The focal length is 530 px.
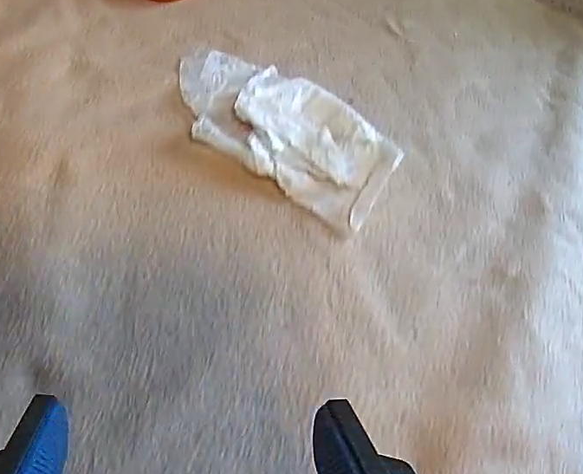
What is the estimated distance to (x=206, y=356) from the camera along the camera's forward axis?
6.99 inches

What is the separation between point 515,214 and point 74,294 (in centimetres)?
21.7

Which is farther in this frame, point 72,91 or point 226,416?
point 72,91

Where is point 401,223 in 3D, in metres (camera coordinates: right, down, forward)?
(0.050, -0.007, 0.239)

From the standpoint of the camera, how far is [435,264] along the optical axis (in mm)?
230

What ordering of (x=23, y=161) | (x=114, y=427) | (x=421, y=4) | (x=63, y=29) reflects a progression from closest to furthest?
(x=114, y=427) < (x=23, y=161) < (x=63, y=29) < (x=421, y=4)

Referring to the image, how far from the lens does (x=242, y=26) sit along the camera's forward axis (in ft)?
0.967

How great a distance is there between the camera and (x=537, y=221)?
0.873 feet

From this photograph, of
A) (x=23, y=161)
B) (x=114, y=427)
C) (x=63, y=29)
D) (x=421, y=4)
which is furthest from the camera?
(x=421, y=4)

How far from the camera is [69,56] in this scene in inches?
9.42

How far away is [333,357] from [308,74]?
16.1 cm

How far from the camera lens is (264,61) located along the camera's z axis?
28.1cm

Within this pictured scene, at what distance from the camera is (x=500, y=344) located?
0.213 meters

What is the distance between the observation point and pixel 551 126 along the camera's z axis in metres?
0.335

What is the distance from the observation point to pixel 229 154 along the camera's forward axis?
229 mm

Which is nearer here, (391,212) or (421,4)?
(391,212)

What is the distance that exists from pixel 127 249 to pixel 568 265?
8.38 inches

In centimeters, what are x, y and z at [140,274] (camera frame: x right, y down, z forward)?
(-5.4, 1.3, 18.7)

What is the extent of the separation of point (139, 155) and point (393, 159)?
11.1cm

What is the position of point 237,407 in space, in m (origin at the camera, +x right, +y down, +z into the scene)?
(-0.017, 0.057, 0.171)

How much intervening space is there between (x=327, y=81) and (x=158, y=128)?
10.5 centimetres

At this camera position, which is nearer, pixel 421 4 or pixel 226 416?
pixel 226 416

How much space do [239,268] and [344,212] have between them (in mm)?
56
